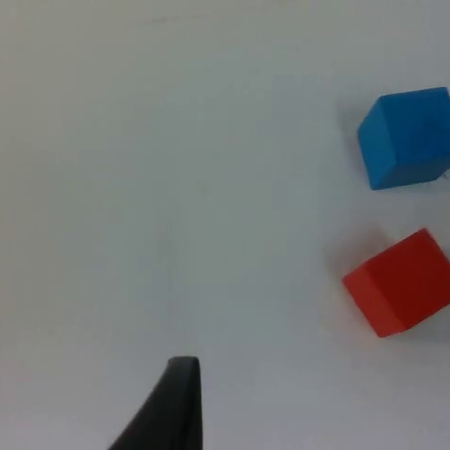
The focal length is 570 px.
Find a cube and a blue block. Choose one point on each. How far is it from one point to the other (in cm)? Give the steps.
Cube: at (409, 281), depth ≈ 35.6 cm
Blue block: at (411, 138), depth ≈ 38.3 cm
Difference in the image plane ≈ 9.3 cm
Depth difference = 38.3 - 35.6 = 2.7 cm
Distance = √(difference in the image plane² + depth difference²) = √(9.3² + 2.7²) = 9.7 cm
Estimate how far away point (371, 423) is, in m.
0.376
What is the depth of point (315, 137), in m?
0.435
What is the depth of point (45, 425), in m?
0.362
